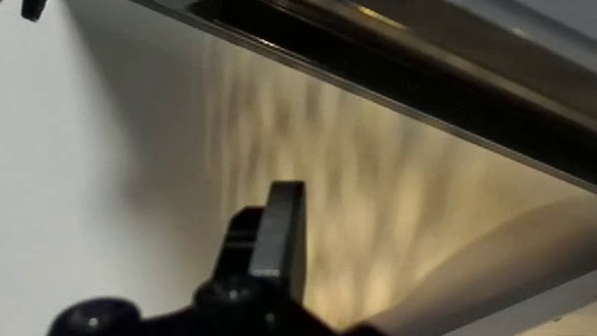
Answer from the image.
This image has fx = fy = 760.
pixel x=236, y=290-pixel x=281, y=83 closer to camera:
pixel x=236, y=290
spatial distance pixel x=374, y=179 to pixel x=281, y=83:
7 centimetres
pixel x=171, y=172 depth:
35 centimetres
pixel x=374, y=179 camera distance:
38 centimetres
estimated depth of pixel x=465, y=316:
40 centimetres
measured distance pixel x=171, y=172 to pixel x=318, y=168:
7 centimetres
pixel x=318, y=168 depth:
37 centimetres
